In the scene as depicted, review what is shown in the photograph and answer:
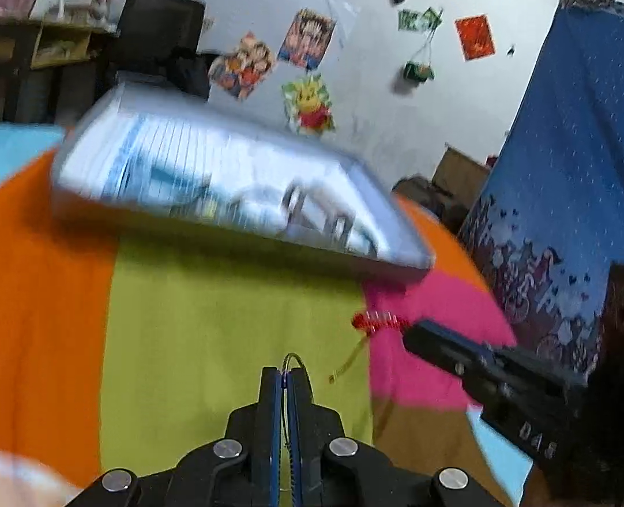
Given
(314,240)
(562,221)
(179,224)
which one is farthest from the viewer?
(562,221)

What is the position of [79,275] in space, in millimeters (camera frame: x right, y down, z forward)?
(-158, 12, 205)

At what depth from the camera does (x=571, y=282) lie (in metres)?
0.84

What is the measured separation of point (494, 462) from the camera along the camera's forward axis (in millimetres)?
290

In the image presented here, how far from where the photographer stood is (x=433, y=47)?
2.04m

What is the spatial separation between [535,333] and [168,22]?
2.06 meters

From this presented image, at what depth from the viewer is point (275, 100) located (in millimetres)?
2021

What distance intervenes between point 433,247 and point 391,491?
457 mm

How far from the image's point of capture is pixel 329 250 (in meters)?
0.28

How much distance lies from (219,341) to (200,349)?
1.5cm

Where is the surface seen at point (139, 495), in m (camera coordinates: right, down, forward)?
(-0.035, 0.049, 0.053)

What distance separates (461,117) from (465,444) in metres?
2.60

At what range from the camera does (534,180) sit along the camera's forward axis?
1.02 meters

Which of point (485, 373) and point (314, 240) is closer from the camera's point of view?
point (485, 373)

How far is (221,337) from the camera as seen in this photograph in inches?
9.50

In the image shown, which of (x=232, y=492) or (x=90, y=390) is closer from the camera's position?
(x=232, y=492)

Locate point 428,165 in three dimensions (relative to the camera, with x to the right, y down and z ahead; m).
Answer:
(0.877, -0.668, 2.529)

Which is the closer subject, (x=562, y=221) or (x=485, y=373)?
(x=485, y=373)

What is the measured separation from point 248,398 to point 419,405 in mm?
173

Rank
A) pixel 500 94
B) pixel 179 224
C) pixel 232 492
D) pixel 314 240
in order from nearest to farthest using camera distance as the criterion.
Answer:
pixel 232 492, pixel 179 224, pixel 314 240, pixel 500 94

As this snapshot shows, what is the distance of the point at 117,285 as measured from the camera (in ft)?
0.71

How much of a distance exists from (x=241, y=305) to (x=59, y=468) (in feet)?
0.57

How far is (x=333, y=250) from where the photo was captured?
0.28 meters
